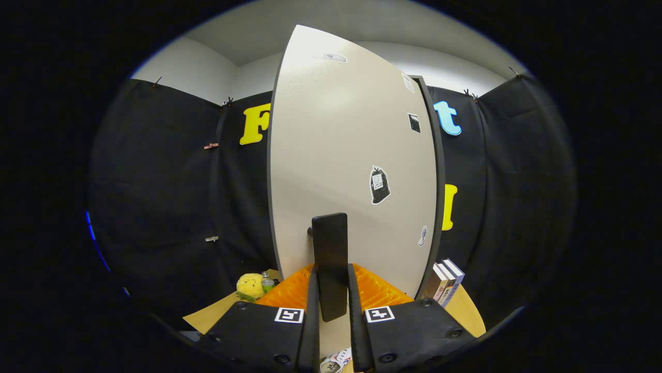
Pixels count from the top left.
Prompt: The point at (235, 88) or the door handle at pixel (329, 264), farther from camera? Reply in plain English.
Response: Between the point at (235, 88) and the door handle at pixel (329, 264), the object deeper in the scene is the point at (235, 88).

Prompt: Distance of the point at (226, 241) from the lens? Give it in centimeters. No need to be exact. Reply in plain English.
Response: The distance from the camera to the point at (226, 241) is 87 centimeters.

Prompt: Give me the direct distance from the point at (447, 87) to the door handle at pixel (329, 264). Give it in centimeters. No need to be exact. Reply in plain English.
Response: The vector from the point at (447, 87) to the door handle at pixel (329, 264) has a length of 134 centimeters.

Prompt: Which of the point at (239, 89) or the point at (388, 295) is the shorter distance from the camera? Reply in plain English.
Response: From the camera's viewpoint, the closer of the point at (239, 89) and the point at (388, 295) is the point at (388, 295).

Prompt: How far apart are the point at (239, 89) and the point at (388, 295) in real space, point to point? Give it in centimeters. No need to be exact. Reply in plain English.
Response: distance from the point at (239, 89) to the point at (388, 295) is roughly 153 centimeters

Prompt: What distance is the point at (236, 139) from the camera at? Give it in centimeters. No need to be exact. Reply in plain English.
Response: Along the camera's viewing axis, the point at (236, 139) is 88 centimeters out.

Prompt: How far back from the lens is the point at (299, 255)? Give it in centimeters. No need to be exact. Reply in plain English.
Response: The depth of the point at (299, 255) is 15 centimeters.

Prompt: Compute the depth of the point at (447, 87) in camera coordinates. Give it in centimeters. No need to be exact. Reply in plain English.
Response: The distance from the camera to the point at (447, 87) is 74 centimeters.

